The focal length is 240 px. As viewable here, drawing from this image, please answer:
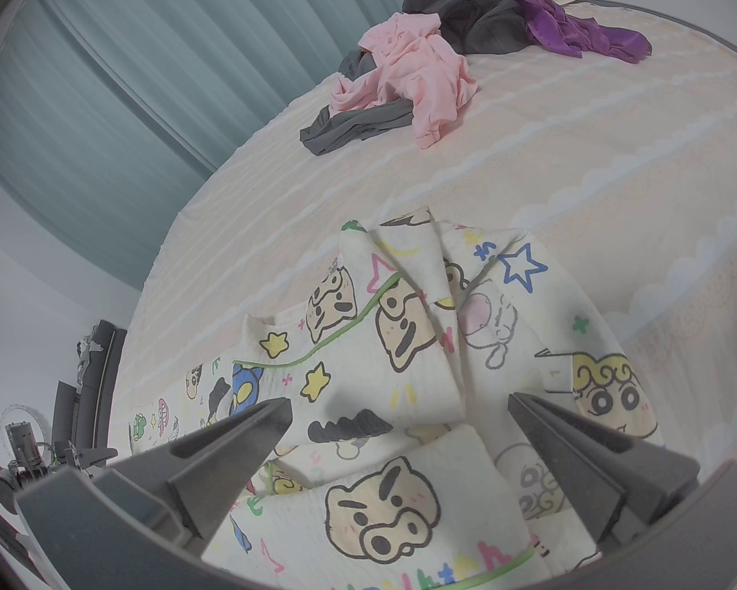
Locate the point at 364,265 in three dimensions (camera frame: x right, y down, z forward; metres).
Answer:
(-0.002, -0.015, 0.117)

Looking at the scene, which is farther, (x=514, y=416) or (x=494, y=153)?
(x=494, y=153)

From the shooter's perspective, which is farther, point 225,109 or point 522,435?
point 225,109

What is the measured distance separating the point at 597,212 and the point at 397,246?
0.397ft

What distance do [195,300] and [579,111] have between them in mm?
539

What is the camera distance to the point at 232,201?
483 millimetres

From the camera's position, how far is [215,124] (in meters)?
1.043

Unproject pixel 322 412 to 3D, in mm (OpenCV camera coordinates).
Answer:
(-24, 59, 114)

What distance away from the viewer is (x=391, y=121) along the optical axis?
0.246 m

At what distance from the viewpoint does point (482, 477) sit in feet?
0.230

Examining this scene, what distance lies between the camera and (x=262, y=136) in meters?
0.743

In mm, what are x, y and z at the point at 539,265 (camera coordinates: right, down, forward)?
(82, -14, 97)

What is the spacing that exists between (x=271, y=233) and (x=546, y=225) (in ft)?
0.924

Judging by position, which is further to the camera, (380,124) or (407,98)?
(380,124)

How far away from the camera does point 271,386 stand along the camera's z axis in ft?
0.478

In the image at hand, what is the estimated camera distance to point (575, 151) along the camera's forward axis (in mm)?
115

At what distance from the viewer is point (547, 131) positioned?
13.5 cm

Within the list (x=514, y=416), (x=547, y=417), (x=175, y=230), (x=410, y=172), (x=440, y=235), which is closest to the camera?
(x=547, y=417)

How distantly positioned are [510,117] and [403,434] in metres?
0.264

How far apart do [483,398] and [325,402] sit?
77 mm

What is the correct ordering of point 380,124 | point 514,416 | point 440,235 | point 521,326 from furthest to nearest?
point 380,124 > point 440,235 > point 521,326 > point 514,416

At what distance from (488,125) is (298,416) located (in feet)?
0.894

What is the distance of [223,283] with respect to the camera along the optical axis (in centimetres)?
29.9
